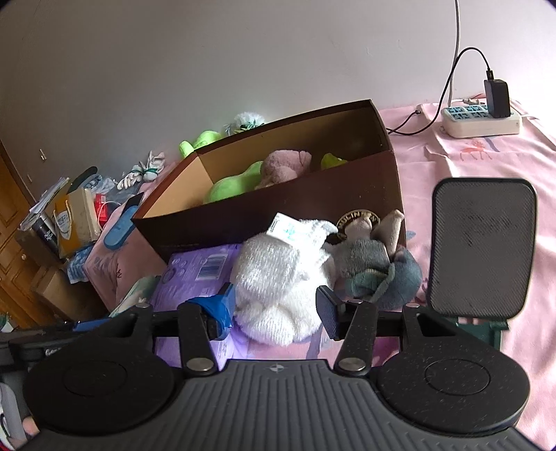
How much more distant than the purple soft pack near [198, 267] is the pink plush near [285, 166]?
4.9cm.

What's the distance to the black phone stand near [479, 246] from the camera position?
11.3cm.

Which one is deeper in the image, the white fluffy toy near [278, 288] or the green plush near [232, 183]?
The green plush.

